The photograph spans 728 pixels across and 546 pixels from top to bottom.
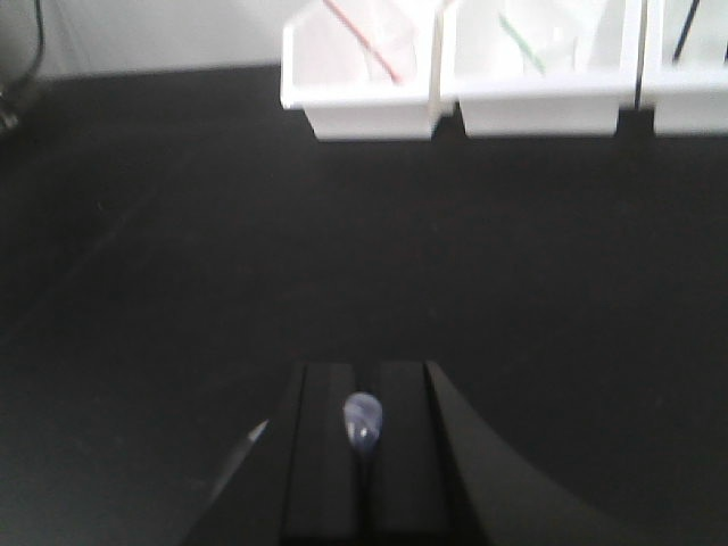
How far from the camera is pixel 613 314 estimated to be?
33.3cm

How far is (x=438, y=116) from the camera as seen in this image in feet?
1.751

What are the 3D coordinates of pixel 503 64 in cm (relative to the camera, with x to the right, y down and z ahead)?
(11.8, -16.3, 47.9)

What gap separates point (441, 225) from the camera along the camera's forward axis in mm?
427

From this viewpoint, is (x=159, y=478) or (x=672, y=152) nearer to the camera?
(x=159, y=478)

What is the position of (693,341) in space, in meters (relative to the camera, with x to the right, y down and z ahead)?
(0.178, 0.046, 0.307)

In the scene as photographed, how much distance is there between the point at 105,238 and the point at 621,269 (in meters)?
0.444

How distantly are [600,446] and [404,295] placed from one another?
0.153 meters

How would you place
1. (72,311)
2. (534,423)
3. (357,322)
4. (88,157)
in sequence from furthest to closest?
(88,157)
(72,311)
(357,322)
(534,423)

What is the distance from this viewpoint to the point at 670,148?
0.431m

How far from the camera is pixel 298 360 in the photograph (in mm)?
363

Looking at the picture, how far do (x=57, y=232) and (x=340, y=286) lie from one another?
1.091 feet

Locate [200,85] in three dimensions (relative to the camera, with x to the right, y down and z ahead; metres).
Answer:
(-0.224, -0.234, 0.774)

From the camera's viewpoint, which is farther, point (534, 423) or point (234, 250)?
point (234, 250)

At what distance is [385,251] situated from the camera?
42.1 cm

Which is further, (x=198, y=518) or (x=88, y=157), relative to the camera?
(x=88, y=157)

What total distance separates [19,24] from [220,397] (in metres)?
0.848

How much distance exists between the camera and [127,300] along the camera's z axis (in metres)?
0.453

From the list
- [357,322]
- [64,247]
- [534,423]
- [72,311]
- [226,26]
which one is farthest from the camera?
[226,26]

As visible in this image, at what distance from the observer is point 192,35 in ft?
2.614

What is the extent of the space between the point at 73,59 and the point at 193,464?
2.706 ft

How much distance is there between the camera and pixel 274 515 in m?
0.071

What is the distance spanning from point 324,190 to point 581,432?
30.1 cm
